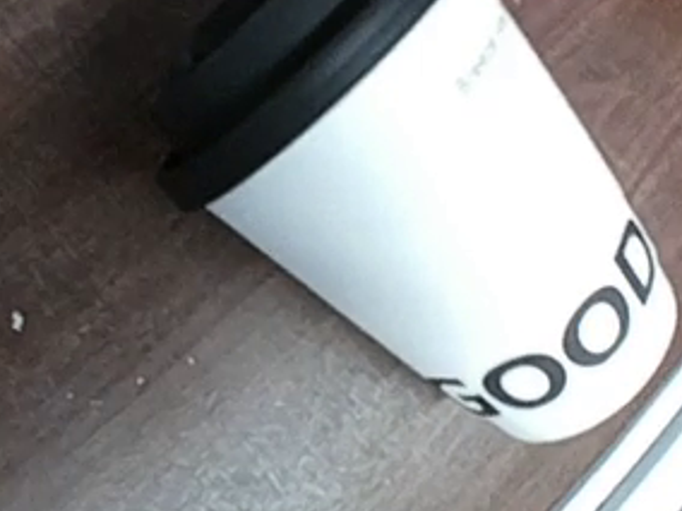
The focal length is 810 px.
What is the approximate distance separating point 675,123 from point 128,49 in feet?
0.591

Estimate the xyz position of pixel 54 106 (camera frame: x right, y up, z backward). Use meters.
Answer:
(-0.076, 0.039, -0.204)

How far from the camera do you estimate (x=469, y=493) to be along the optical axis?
0.777 ft

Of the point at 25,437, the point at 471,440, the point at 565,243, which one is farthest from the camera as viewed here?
the point at 471,440

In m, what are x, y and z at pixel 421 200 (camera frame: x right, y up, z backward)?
(0.015, 0.010, -0.152)

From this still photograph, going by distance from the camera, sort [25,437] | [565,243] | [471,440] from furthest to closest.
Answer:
[471,440] → [25,437] → [565,243]

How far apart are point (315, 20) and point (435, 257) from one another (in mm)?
52

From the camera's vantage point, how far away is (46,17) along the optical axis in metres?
0.203

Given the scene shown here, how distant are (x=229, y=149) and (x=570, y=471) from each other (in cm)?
16.5

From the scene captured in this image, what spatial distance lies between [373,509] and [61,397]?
3.72 inches

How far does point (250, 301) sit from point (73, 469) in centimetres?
6.7

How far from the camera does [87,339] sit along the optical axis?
0.206 metres

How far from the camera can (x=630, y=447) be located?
9.97 inches

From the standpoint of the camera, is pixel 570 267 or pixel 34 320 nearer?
pixel 570 267

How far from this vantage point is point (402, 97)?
0.142 m

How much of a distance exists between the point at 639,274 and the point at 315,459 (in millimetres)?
103

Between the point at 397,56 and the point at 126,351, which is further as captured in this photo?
the point at 126,351

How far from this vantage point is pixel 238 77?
0.466 feet

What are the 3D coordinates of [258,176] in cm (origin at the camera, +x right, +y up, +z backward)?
(-1.5, 1.4, -14.7)

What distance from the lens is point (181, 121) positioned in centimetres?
15.1

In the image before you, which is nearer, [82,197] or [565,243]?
[565,243]

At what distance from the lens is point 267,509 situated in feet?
0.720

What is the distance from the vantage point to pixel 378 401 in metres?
0.228
